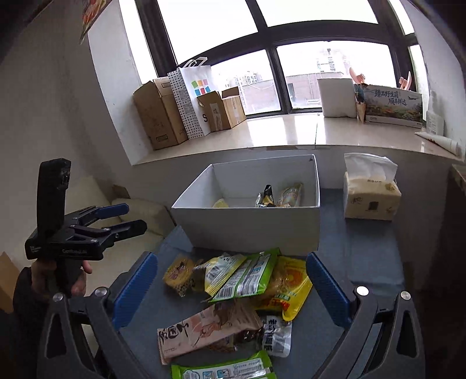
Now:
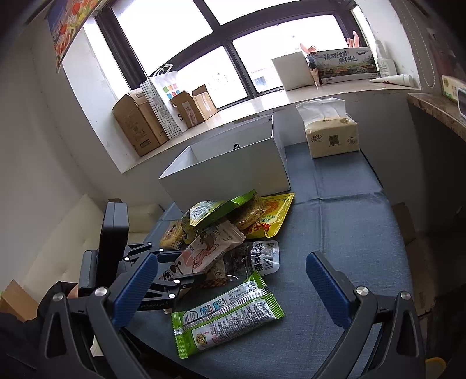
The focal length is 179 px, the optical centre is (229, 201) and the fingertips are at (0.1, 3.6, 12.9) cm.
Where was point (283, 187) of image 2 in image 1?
[309, 253]
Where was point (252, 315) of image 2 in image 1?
out of view
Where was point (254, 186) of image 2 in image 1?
[279, 245]
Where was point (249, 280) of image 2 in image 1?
[256, 356]
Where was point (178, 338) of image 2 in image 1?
out of view
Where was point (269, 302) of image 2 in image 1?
out of view
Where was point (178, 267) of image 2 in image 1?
[185, 328]
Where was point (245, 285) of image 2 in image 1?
[251, 362]
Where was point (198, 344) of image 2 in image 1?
out of view
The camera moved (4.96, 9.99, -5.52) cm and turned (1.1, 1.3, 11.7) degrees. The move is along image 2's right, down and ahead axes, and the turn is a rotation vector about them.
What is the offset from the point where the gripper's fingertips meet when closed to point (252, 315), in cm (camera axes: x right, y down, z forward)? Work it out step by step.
Match in image 1: out of view, so can't triangulate
Estimated depth ~ 18.3 cm
Right of the camera ~ 2.7 cm
Down from the camera ~ 13.7 cm
From the fingertips = (right, down, depth) - fingertips = (2.7, 13.7, 18.3) - (0.1, 3.6, 12.9) = (2.6, 10.1, 5.4) cm
Would closing now pinch that exact spot? no
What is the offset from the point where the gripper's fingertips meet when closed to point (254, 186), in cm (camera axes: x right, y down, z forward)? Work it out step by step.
Match in image 1: (279, 245)
Lens distortion: small
With the camera's turn undone = (279, 245) rotated by (-1.1, -1.3, -11.7) degrees = (283, 238)
Parallax in y = 238 - 186 = 52 px
Pixels from centre = 238 - 201 = 37 px
Depth = (focal length * move down - pixels from centre * move ahead) / parallax = (179 * 9.99 - 37 * (-5.52)) / 52 = (1788.21 - (-204.24)) / 52 = 1992.45 / 52 = 38.3 cm
Right of the camera = (x - centre x) * depth / focal length = (254 - 229) * 38.3 / 179 = 5.3 cm
Down from the camera = (y - centre y) * depth / focal length = (186 - 201) * 38.3 / 179 = -3.2 cm
From the fingertips = (right, down, depth) - fingertips = (5.3, -3.2, 38.3) - (0.1, 3.6, 12.9) = (5.2, -6.8, 25.4) cm
Would closing now pinch that exact spot? no
